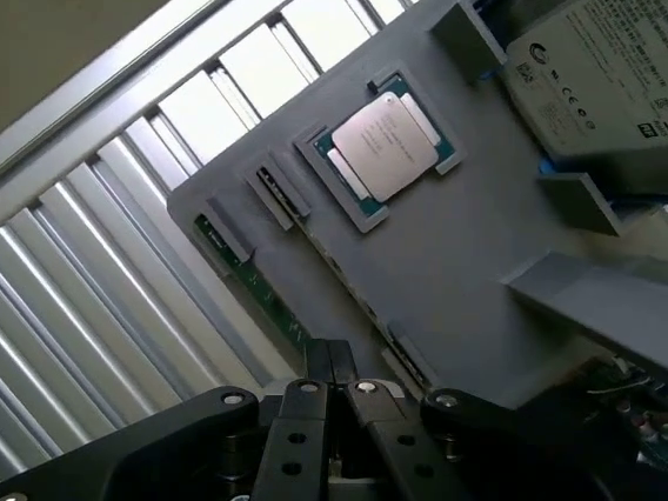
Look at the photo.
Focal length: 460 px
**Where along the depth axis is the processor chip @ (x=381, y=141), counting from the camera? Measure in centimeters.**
~22 centimeters

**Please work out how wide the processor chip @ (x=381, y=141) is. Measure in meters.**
~0.04 meters

